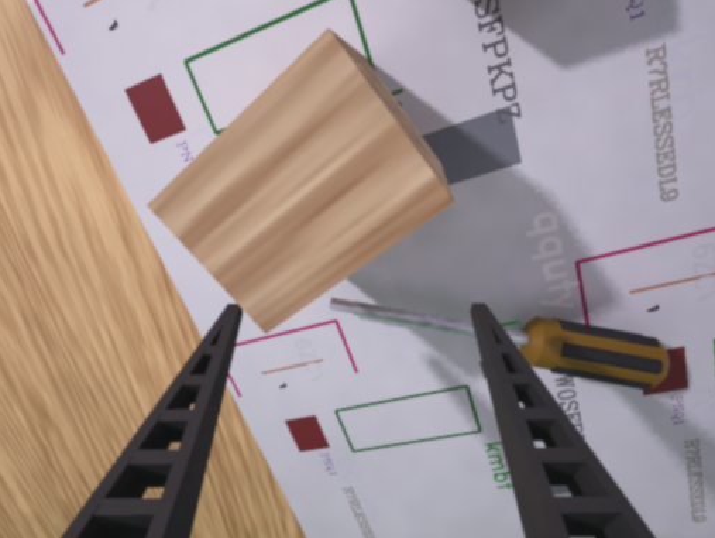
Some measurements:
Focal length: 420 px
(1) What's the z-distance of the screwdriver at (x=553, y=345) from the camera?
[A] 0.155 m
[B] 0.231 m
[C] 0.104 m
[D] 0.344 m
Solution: A
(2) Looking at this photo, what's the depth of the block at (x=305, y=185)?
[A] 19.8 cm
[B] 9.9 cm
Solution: B
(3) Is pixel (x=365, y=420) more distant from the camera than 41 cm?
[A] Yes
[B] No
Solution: B
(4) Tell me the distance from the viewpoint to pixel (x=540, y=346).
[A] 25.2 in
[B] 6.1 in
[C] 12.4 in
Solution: B
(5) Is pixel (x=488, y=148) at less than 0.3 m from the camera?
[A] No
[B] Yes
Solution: B
